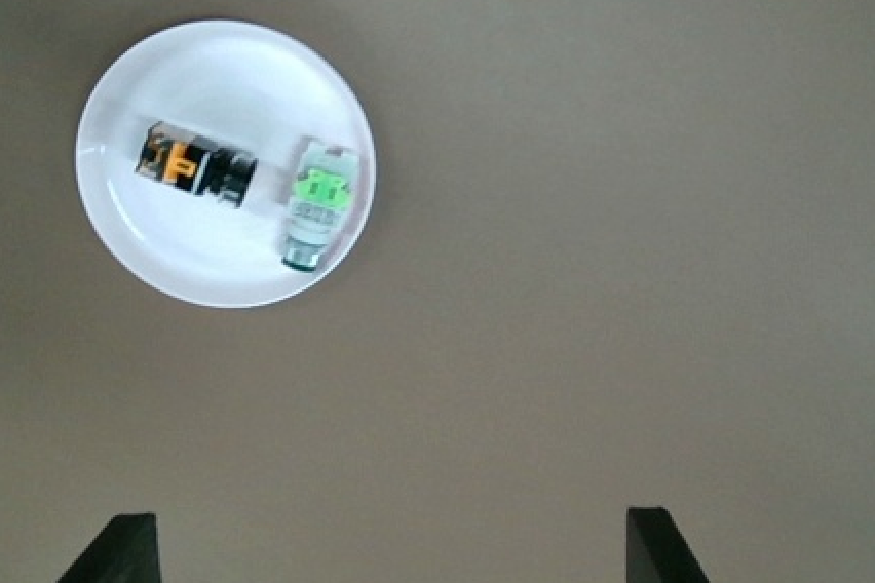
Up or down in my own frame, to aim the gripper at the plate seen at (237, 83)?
It's up.
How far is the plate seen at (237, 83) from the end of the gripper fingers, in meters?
It's 0.385m.
